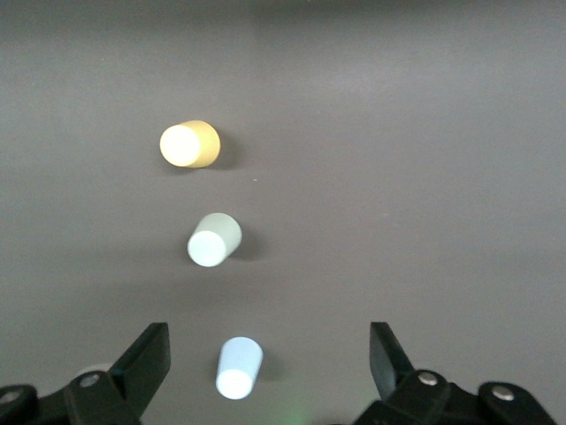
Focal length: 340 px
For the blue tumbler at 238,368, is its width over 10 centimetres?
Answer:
Nope.
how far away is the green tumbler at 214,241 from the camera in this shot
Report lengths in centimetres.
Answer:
50.0 centimetres.
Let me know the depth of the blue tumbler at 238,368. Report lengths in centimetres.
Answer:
55.8 centimetres.
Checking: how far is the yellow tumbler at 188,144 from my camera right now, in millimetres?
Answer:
472 millimetres.
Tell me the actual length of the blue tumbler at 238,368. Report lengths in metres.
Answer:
0.105 metres.
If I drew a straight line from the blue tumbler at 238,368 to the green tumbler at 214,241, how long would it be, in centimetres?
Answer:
22.3 centimetres.
